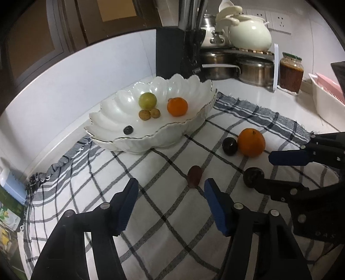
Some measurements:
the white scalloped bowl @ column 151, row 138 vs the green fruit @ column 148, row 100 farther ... green fruit
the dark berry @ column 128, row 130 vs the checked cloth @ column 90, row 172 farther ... dark berry
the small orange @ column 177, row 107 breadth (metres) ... 0.045
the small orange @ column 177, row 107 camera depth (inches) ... 10.6
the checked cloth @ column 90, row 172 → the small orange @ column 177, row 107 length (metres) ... 0.225
